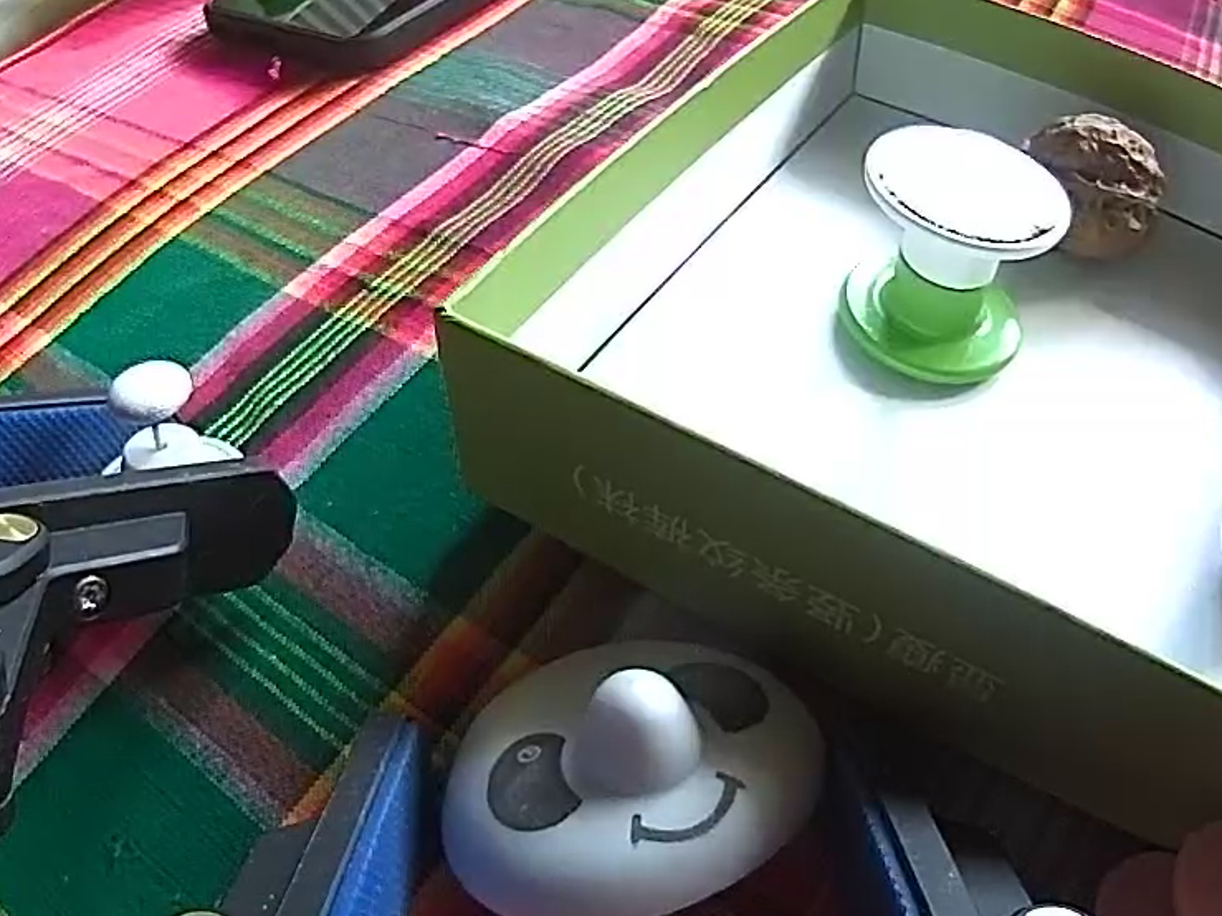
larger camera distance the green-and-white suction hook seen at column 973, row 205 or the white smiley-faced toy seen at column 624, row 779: the green-and-white suction hook
